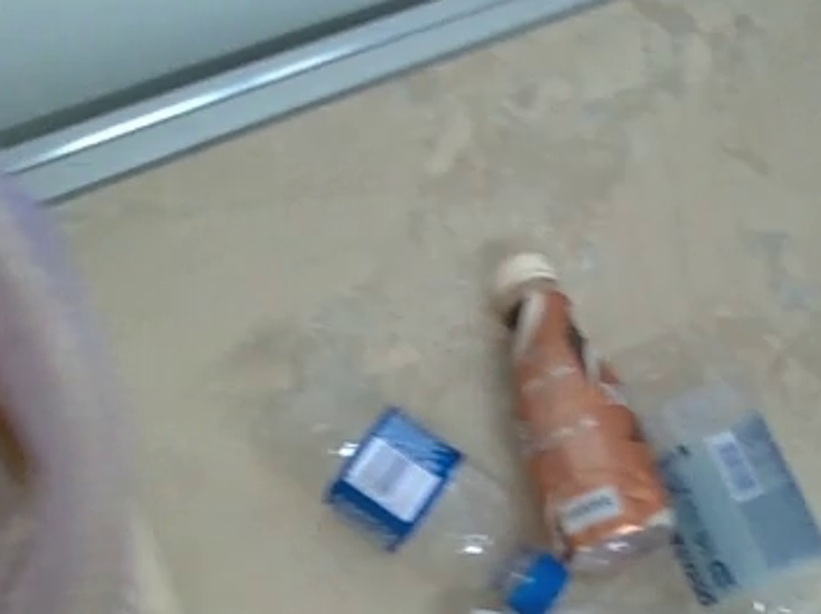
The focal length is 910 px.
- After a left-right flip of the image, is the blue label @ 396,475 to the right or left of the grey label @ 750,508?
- Right.
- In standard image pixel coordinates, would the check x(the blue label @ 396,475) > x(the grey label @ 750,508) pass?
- No.
